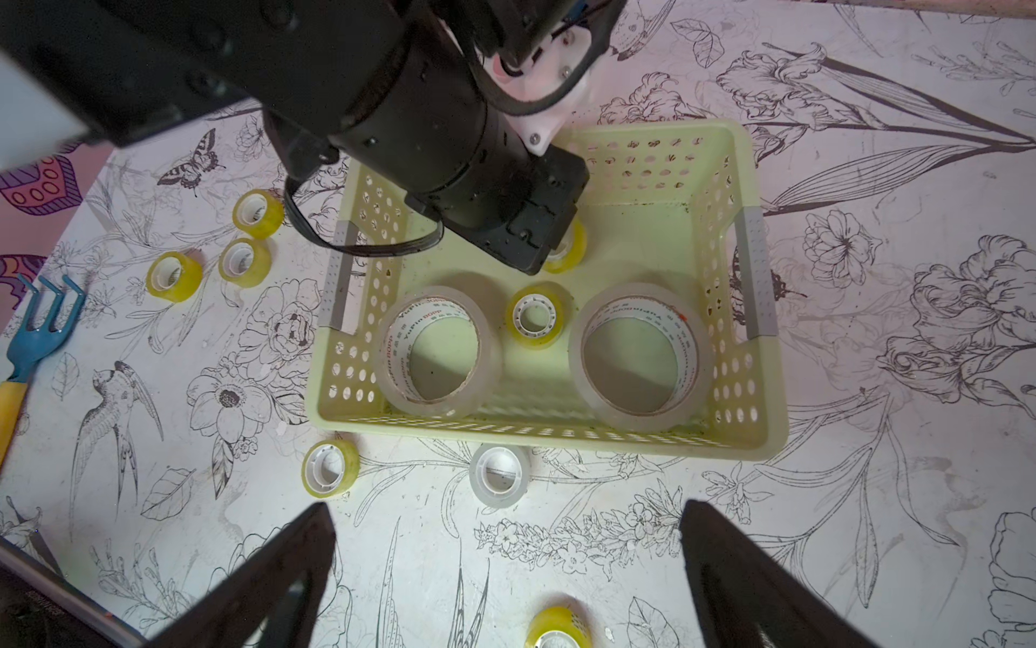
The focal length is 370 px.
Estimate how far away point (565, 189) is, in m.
0.19
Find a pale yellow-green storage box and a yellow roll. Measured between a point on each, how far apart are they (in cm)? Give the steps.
Pale yellow-green storage box: at (670, 187), depth: about 31.5 cm
Yellow roll: at (174, 273), depth: about 40.6 cm
Offset in the image plane: about 51.6 cm
Depth offset = 40.6 - 31.5 = 9.1 cm
Straight-line distance = sqrt(offset in the image plane^2 + depth offset^2) = sqrt(51.6^2 + 9.1^2) = 52.4 cm
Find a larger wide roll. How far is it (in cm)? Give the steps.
Position in the image: (645, 302)
Edges: (568, 358), (713, 358)
Size in pixels = 713 - 568 = 145 px
Real size: about 9.8 cm
Distance = focal length * real size / size in pixels = 370 * 9.8 / 145 = 25.0 cm
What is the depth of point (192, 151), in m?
0.45
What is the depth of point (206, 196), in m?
0.43
